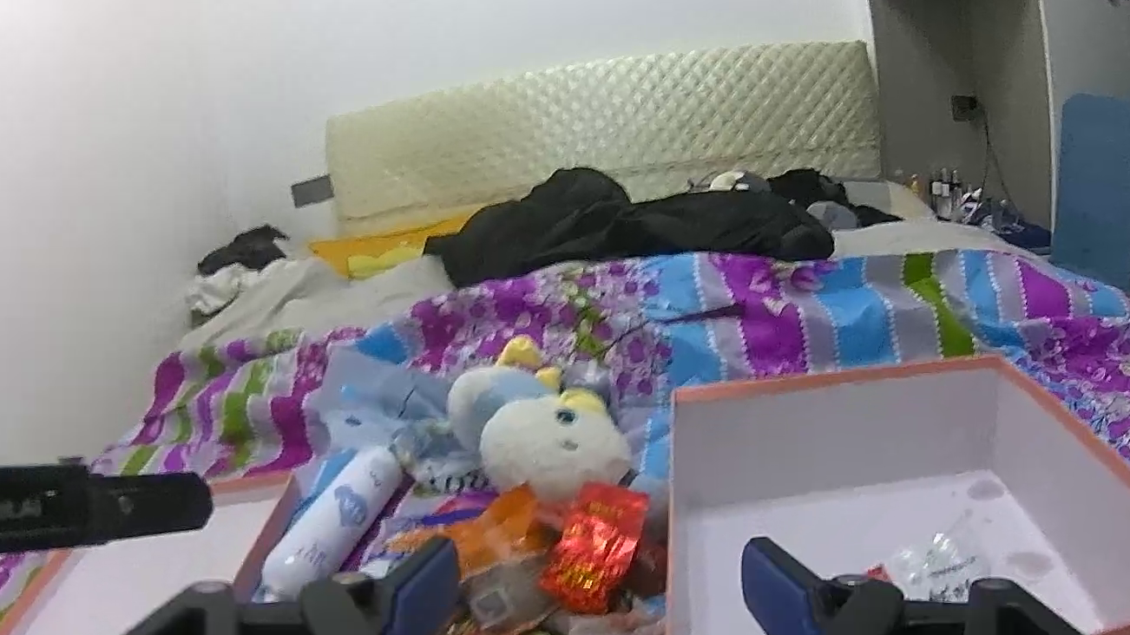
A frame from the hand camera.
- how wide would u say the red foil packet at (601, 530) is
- 5.5 cm
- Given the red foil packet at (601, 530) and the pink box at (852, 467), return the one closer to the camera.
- The red foil packet
